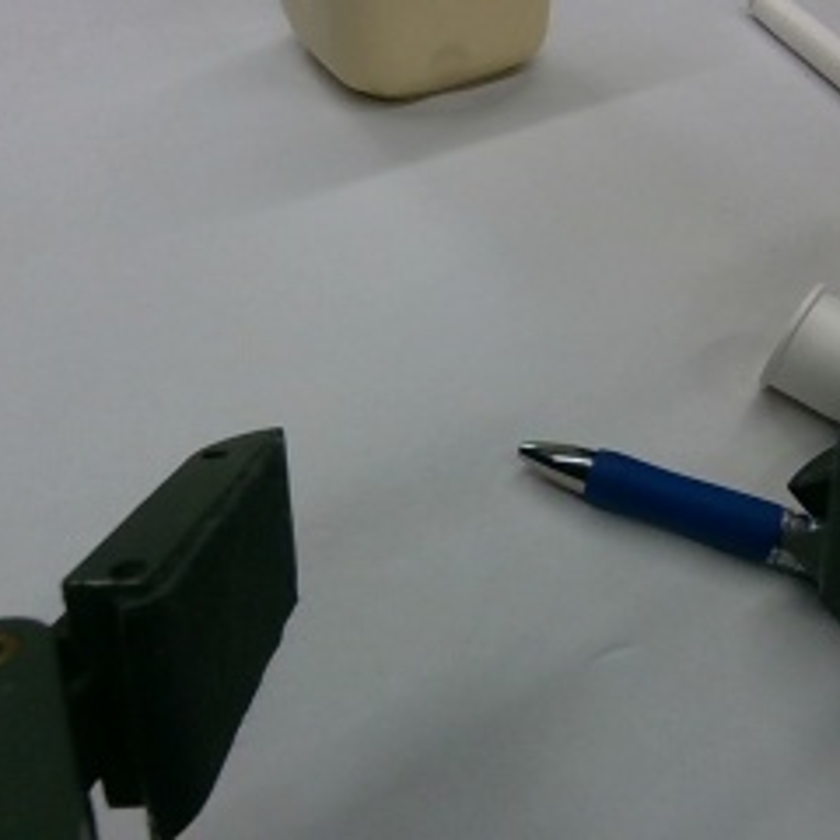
| farther from camera (the cream square cup vs the pen near <705, 512>) | cream square cup |
| grip width for the pen near <705, 512> (cm) | 1.1 |
| the pen near <705, 512> length estimate (cm) | 5.8 |
